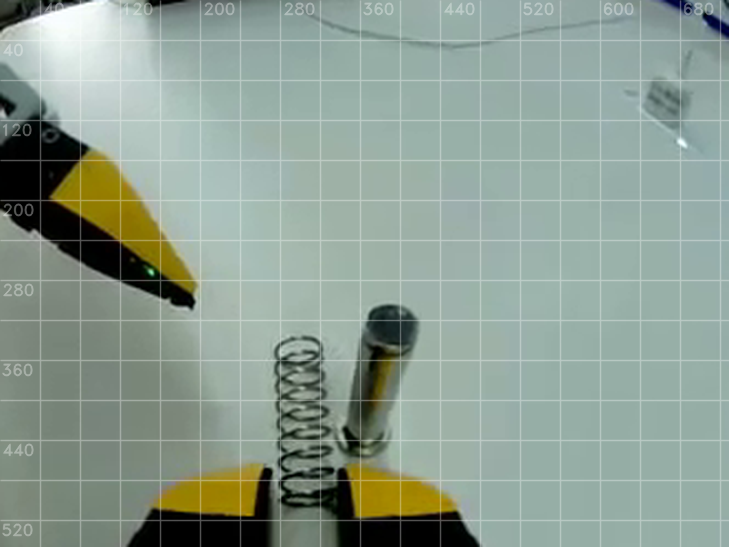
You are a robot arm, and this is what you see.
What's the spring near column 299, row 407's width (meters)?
0.017 metres
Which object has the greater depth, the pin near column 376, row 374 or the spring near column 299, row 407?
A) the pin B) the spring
B
